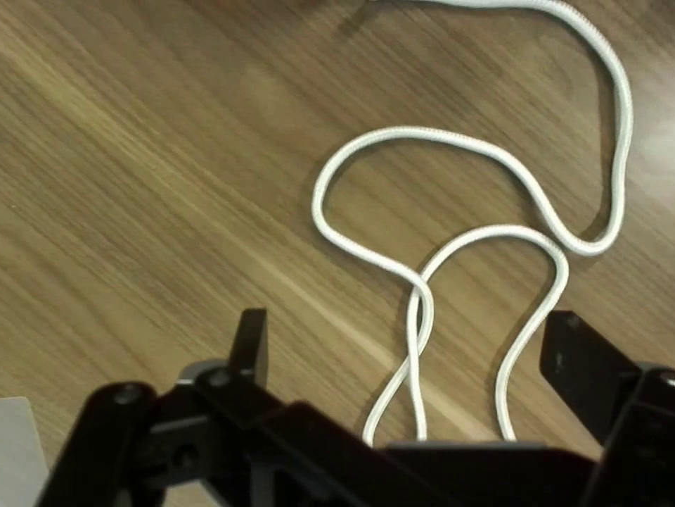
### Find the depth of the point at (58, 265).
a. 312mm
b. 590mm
a

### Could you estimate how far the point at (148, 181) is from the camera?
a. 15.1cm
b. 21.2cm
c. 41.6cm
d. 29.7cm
d

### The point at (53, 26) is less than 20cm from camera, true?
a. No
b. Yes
a

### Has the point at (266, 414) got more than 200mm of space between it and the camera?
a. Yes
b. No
b

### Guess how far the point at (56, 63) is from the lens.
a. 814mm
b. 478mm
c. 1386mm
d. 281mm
d

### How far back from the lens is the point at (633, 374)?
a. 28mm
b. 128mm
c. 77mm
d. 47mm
b

